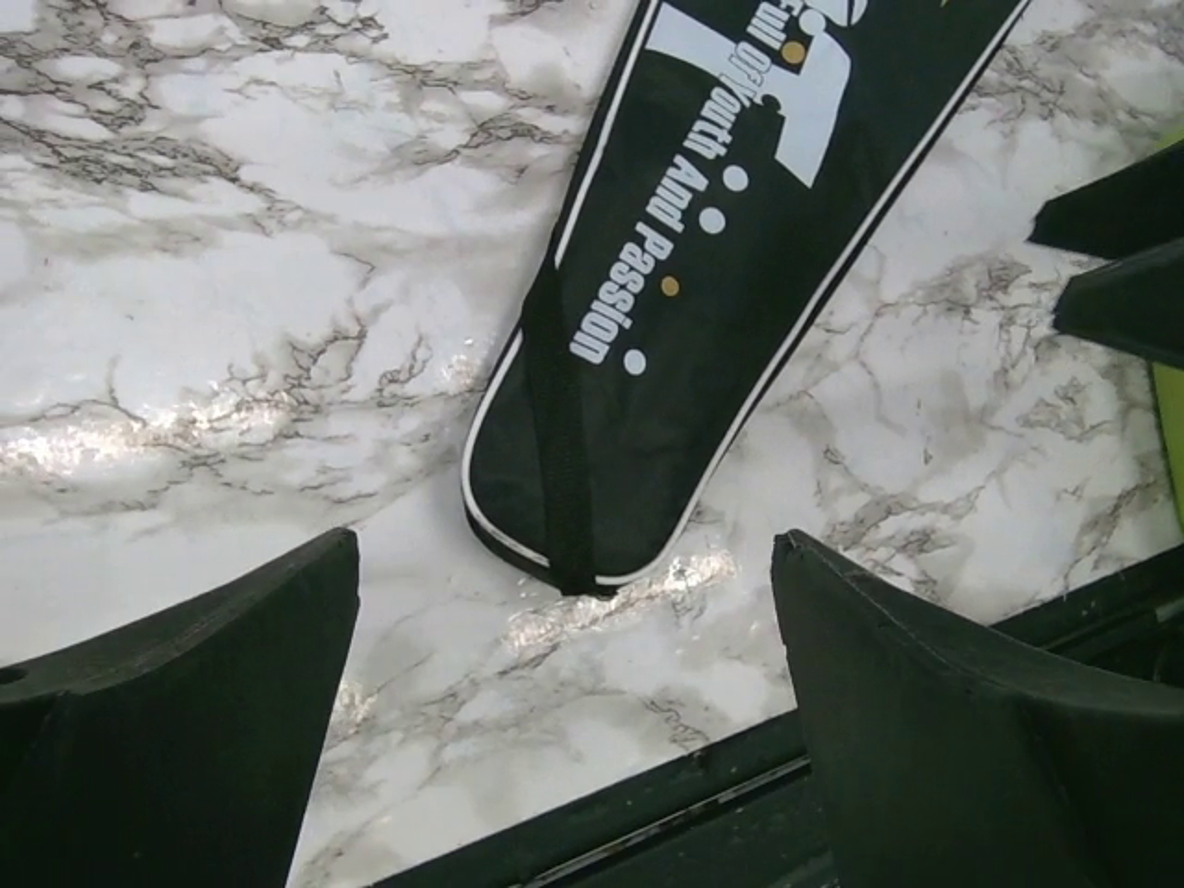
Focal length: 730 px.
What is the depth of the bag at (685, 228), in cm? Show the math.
True size ≈ 13.6 cm
Edges: (581, 159), (816, 314)
Size in the image = √((816 - 581)² + (314 - 159)²) = 282 px
Depth = focal length · true size / size in the image = 730 · 13.6 / 282 = 35.2 cm
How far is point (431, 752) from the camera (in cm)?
30.6
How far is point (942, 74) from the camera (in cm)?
39.5
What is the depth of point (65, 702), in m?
0.067
